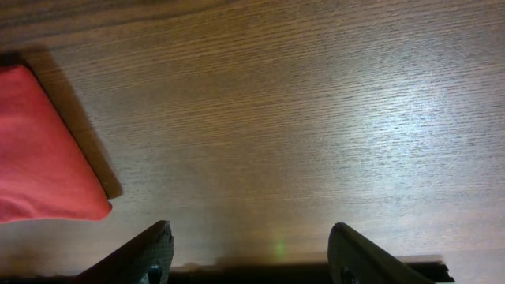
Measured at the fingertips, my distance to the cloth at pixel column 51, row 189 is 9 in.
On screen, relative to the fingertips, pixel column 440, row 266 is lower.
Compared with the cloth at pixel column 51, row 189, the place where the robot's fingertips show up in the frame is lower.
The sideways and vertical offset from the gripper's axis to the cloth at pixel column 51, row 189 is 7 in to the left and 3 in down.
